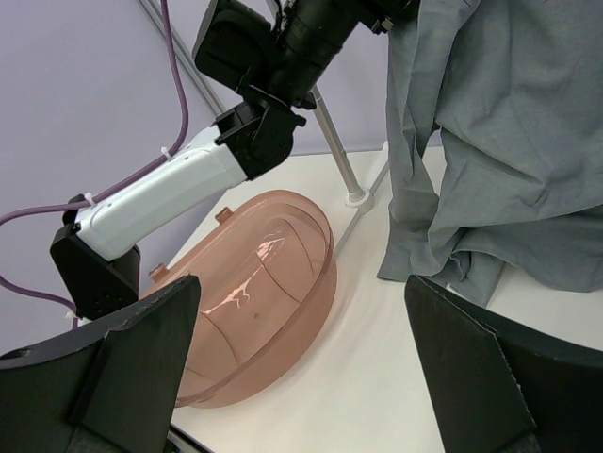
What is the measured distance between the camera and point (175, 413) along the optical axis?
630 mm

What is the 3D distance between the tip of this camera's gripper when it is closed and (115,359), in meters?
0.078

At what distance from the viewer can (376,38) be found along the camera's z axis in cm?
71.0

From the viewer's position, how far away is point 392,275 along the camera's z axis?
24.44 inches

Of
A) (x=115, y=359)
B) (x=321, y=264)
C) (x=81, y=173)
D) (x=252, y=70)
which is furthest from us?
(x=81, y=173)

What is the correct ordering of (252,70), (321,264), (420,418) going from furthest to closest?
1. (321,264)
2. (420,418)
3. (252,70)

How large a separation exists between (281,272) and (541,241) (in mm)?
444

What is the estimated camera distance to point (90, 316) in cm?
41.8

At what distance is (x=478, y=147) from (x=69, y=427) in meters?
0.412

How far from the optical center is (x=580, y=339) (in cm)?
44.4

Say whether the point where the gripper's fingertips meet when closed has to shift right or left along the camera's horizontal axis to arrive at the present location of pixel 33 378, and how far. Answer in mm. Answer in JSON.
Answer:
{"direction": "left", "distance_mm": 42}

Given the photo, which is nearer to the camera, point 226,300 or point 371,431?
point 371,431

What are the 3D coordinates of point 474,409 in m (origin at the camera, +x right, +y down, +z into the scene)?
(0.042, 0.044, 0.090)

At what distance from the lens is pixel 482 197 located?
40.8 cm

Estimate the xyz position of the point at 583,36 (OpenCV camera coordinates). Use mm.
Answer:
(250, -174, 328)

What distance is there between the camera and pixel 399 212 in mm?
529

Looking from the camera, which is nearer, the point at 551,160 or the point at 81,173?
the point at 551,160

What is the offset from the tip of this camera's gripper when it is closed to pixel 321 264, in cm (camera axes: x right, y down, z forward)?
(3.1, 4.2, 51.9)

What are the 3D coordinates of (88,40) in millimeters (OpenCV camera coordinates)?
(-477, -418, 801)

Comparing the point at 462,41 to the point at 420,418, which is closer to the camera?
the point at 462,41

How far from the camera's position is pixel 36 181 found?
0.748 meters

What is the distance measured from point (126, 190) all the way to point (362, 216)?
1.581 feet

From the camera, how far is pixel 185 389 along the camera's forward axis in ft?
1.985

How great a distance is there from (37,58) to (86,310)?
2.001 ft

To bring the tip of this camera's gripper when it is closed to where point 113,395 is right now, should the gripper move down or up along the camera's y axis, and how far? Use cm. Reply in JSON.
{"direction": "down", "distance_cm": 1.8}

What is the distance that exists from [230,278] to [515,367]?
2.439 ft

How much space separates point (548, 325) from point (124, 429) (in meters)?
0.528
